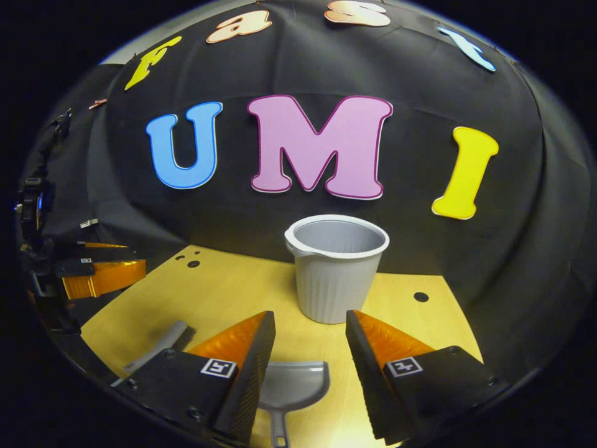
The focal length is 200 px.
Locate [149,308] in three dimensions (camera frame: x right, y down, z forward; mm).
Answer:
(-428, 265, 398)

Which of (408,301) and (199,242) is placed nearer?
(408,301)

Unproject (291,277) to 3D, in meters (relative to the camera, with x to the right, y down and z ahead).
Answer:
(-0.023, 0.185, 0.590)

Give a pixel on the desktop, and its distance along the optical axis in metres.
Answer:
(231,292), 0.511 metres

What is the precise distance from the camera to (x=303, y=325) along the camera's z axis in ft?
1.33

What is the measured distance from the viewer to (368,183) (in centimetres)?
43.0

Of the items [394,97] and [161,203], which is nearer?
[394,97]

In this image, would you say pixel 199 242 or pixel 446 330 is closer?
pixel 446 330

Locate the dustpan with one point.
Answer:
(290, 389)

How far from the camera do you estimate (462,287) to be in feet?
1.71

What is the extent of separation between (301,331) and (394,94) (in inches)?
24.97

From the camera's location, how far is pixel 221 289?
0.52 metres

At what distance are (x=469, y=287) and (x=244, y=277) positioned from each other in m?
0.82

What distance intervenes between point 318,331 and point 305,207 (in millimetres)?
346

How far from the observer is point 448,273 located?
0.51 meters

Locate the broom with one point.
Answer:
[160,348]

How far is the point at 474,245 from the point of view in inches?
17.56

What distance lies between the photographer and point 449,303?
16.23 inches

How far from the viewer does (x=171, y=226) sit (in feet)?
2.07

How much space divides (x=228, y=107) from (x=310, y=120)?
0.702ft
